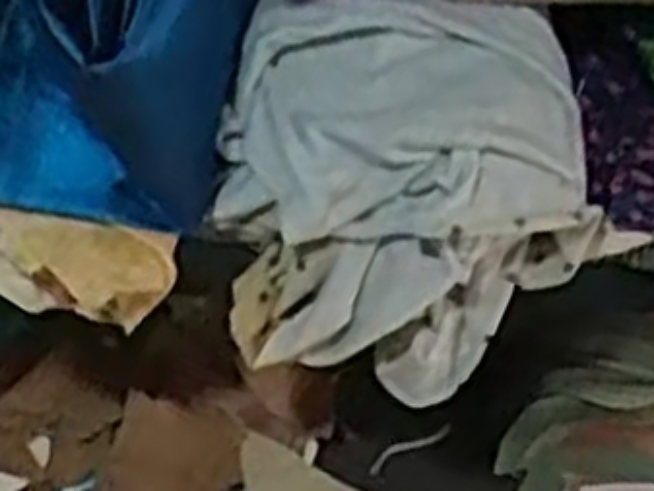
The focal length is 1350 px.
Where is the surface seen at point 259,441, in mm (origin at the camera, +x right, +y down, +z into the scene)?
(-46, 132, 903)

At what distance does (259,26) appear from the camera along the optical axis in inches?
27.94

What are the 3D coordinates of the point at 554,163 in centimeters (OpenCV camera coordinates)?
(11.2, -4.0, 67.4)

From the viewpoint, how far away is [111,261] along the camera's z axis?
69.3 centimetres

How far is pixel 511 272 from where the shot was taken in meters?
0.71

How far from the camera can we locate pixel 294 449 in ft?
2.98

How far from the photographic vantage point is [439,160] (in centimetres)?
66.1

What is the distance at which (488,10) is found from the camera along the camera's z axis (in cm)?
70.9

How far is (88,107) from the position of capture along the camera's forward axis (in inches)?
26.19

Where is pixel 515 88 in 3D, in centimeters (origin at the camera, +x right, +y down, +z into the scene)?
(9.2, -7.6, 67.1)

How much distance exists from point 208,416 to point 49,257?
0.25 metres

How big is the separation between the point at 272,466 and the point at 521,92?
34.0cm

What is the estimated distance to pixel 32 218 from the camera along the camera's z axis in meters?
0.69

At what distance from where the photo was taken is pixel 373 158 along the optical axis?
26.30 inches

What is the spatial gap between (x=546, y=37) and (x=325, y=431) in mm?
322
